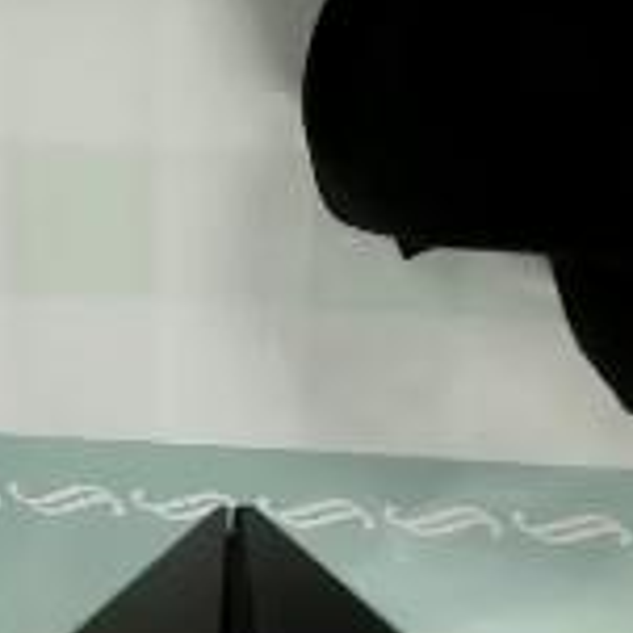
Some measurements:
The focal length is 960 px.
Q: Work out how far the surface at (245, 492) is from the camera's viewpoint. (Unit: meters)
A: 0.288 m from the camera.
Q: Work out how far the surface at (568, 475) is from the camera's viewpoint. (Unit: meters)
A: 0.291 m from the camera.
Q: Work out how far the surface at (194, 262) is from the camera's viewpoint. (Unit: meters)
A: 0.265 m from the camera.
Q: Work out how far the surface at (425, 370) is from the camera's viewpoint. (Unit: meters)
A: 0.279 m from the camera.
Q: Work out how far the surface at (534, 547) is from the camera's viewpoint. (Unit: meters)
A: 0.298 m from the camera.
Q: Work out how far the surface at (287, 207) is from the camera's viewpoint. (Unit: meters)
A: 0.262 m from the camera.
